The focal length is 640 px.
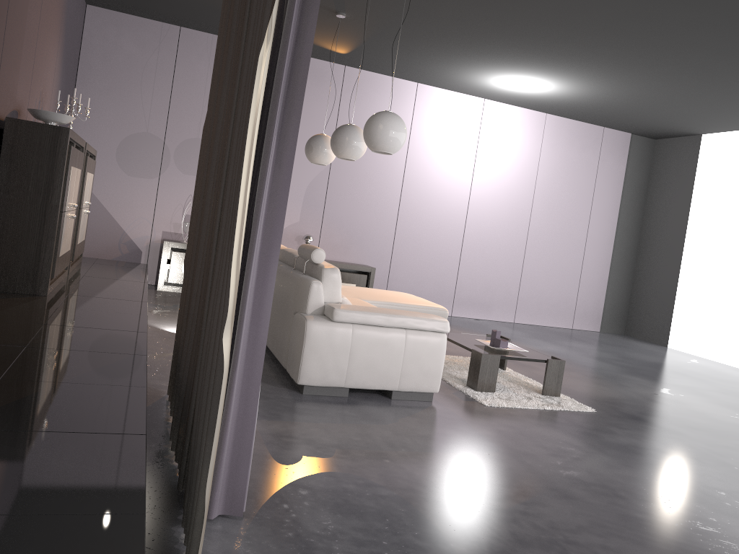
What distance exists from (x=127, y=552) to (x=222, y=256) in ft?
2.85

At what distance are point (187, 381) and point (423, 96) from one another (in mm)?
6549

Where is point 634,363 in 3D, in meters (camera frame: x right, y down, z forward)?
(2.88, 1.29, 6.94)

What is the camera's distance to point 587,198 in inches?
368

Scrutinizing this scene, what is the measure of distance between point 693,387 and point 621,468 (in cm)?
327

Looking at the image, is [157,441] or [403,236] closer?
[157,441]

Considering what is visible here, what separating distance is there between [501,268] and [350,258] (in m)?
2.23

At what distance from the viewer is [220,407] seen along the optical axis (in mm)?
1602

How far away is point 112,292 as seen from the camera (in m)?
4.59

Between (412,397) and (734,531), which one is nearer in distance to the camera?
(734,531)

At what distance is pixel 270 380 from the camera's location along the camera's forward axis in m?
3.98

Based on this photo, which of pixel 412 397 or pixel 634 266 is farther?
pixel 634 266

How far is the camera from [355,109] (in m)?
8.09

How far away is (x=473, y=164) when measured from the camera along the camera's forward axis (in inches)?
342

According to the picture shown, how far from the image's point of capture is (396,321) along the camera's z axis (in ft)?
12.8

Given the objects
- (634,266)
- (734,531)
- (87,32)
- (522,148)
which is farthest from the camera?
(634,266)

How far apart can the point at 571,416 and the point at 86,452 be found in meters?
3.27

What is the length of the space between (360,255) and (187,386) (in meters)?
5.82

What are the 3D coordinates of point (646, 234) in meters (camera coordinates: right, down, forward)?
(4.16, -0.16, 9.61)

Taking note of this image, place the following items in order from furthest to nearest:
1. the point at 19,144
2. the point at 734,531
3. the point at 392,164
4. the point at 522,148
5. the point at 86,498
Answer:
the point at 522,148, the point at 392,164, the point at 19,144, the point at 734,531, the point at 86,498

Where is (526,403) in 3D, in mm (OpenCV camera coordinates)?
(1059, 1067, 4311)

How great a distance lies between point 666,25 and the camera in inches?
203

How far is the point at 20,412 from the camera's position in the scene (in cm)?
199
